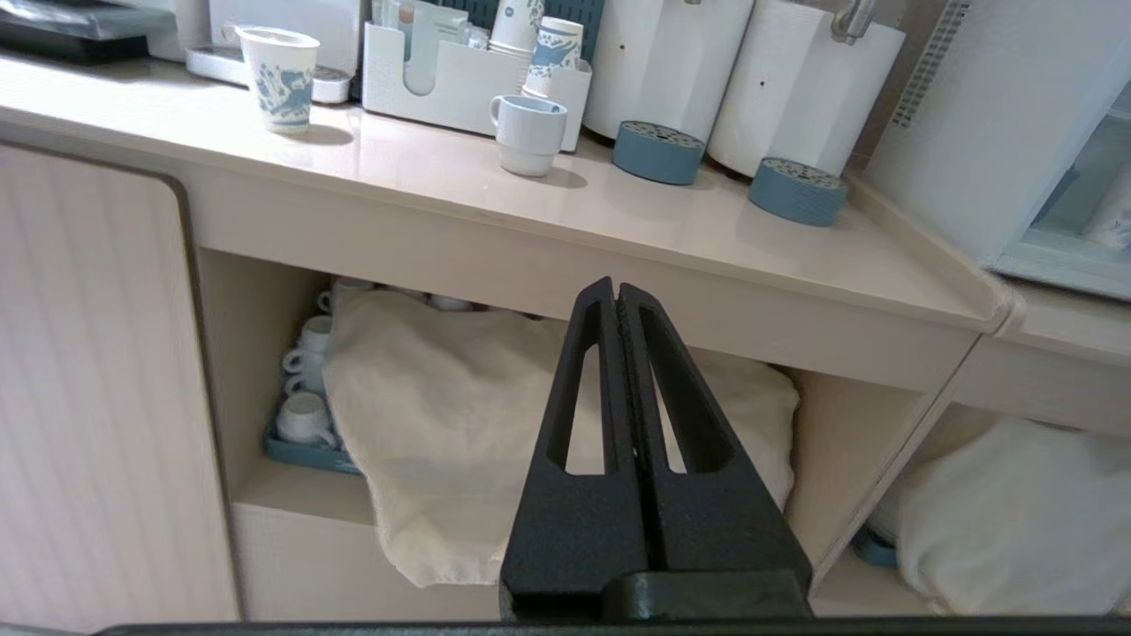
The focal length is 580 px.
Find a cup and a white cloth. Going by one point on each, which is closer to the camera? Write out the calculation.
Cup: at (527, 117), depth: about 61.1 cm
White cloth: at (437, 374), depth: about 82.8 cm
Comparison: 61.1 < 82.8
Answer: cup
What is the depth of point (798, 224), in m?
0.733
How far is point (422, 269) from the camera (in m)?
0.584
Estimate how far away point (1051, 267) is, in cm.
69.6
